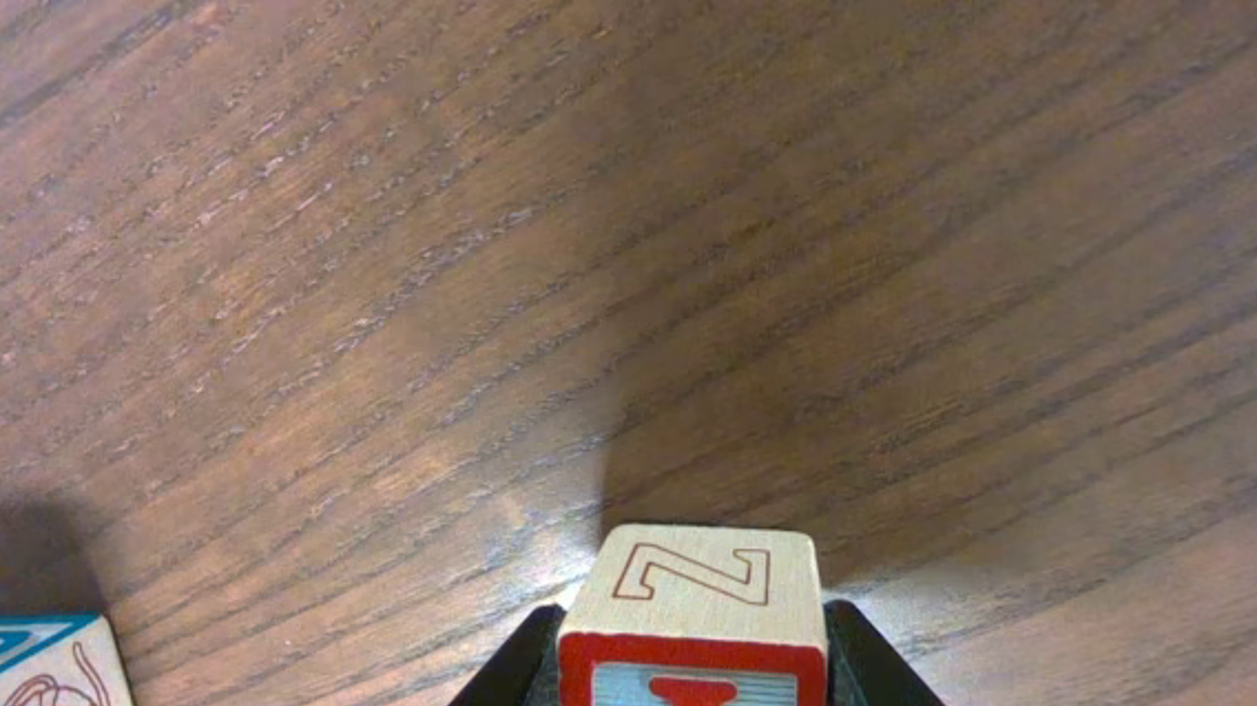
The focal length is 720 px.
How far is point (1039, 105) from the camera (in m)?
0.086
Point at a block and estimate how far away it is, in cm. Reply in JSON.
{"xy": [691, 642], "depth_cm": 7.8}
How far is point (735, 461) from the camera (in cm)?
10.2
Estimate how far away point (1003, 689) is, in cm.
10.3
